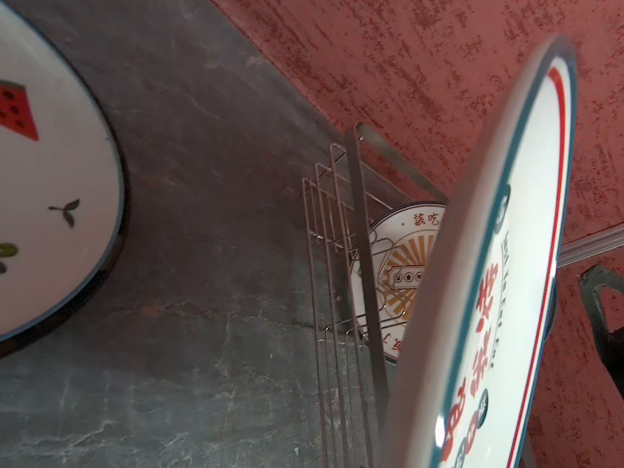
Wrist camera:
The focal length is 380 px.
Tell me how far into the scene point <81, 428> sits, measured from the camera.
I'd estimate 0.239 meters.
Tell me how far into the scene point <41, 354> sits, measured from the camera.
I'd estimate 0.243 meters.
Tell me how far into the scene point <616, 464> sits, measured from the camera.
I'd estimate 0.591 meters.
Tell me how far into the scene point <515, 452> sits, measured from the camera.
I'd estimate 0.181 meters.
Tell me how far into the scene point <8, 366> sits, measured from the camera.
I'd estimate 0.232 meters.
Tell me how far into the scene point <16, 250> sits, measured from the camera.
I'd estimate 0.229 meters.
